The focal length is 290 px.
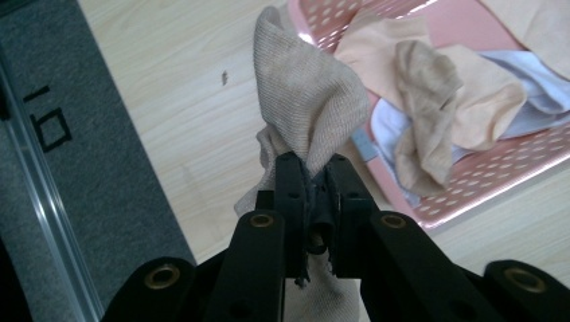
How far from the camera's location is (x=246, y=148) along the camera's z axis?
0.310 meters

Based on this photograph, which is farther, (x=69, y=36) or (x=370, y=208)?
(x=69, y=36)

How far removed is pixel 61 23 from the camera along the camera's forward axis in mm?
1017

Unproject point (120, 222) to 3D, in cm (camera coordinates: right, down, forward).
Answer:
(-55.2, 20.4, 97.1)

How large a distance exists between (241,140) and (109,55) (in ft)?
0.590

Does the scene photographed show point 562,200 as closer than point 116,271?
Yes

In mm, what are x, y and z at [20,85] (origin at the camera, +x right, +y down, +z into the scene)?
(-926, -267, 1015)

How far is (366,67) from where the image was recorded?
29.8cm

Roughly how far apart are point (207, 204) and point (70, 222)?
948 millimetres

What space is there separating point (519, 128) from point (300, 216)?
308 mm

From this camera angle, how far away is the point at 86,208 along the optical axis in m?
0.982

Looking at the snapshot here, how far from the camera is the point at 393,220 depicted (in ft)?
0.228

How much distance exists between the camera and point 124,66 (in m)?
0.324

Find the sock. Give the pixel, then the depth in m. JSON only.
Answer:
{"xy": [305, 106], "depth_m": 0.095}

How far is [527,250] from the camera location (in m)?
0.291

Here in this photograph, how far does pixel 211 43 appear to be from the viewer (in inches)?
12.58

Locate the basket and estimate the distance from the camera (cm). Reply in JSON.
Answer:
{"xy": [484, 195], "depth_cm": 21.2}

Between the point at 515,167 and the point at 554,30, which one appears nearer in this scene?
the point at 515,167

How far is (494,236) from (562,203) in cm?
7.6
